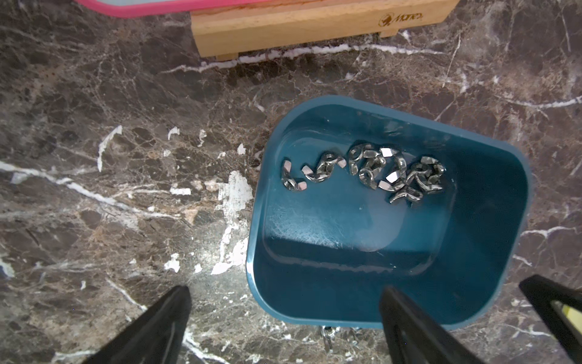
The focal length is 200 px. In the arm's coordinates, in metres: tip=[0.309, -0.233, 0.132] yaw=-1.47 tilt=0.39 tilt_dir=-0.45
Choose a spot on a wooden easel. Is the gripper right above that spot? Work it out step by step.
Wooden easel: at (315, 25)
Going straight down, the gripper lands at: (261, 220)
Offset right in the image ≈ 0.033 m
Offset up in the image ≈ 0.141 m
Image right, in the arm's axes = (cos(yaw), sin(yaw)) = (cos(-1.47), sin(-1.47)) = (0.101, -0.995)
Image up, in the arm's axes = (-sin(yaw), cos(yaw)) = (0.995, 0.101)
Move = offset right * image right + offset up * image up = 0.033 * (0.101, -0.995) + 0.141 * (0.995, 0.101) = (0.144, -0.019) m
Goal = tip + move = (0.309, -0.233) + (0.144, -0.019) = (0.453, -0.252) m
Length of the move = sqrt(0.144^2 + (-0.019)^2) = 0.145 m
Lined up (within 0.02 m)? 0.145 >= 0.02, so no
